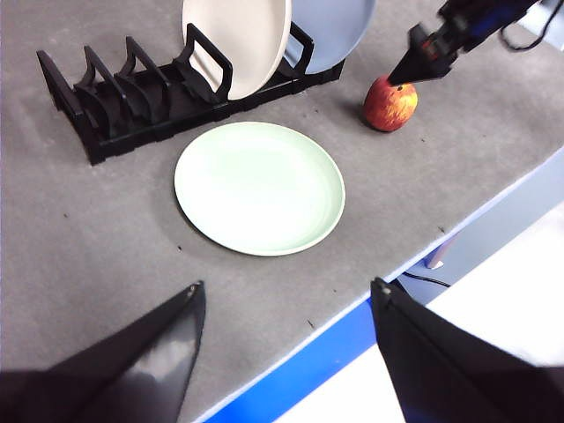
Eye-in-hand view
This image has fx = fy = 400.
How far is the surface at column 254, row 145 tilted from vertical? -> 68 degrees
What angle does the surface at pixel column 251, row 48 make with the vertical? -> 25 degrees
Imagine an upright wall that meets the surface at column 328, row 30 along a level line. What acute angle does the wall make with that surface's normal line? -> 48 degrees
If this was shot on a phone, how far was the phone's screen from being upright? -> 54 degrees
